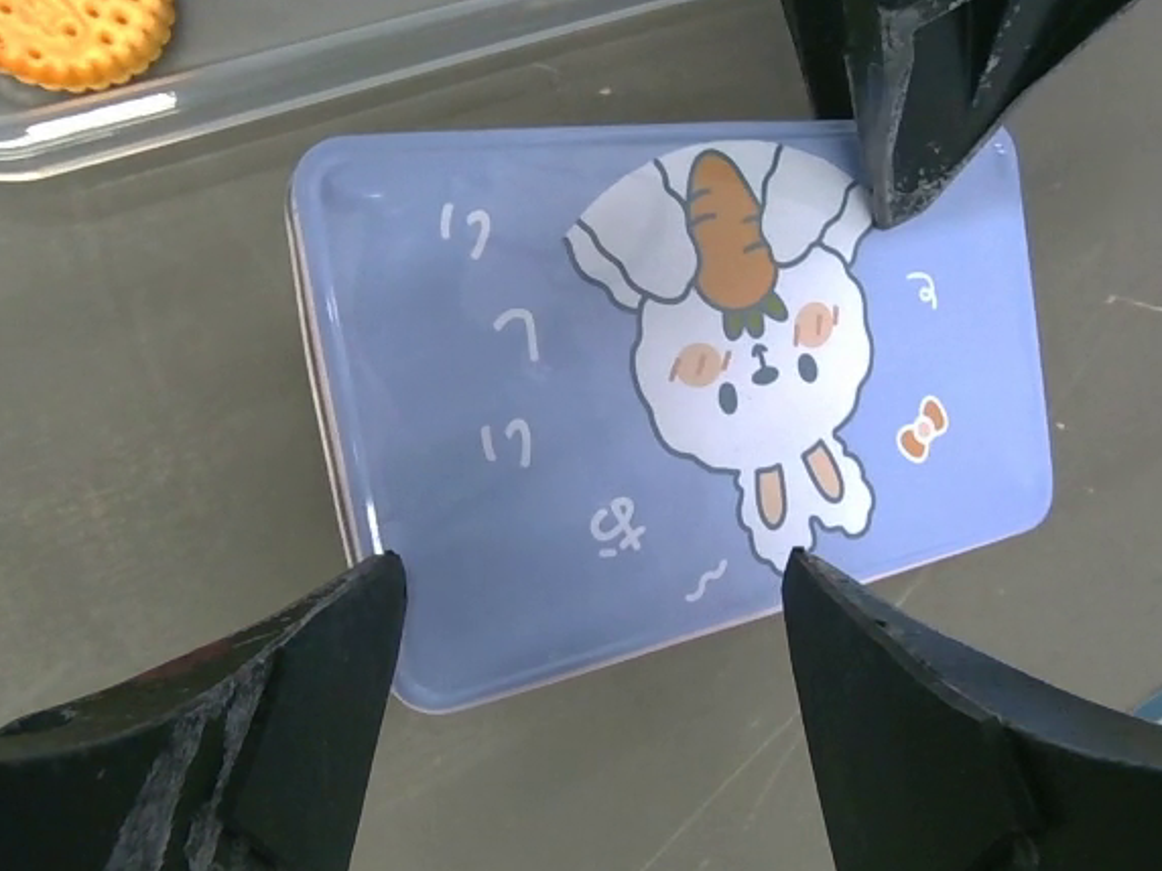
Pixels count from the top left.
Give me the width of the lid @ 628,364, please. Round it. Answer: 12 centimetres
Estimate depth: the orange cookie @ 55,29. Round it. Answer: 17 centimetres
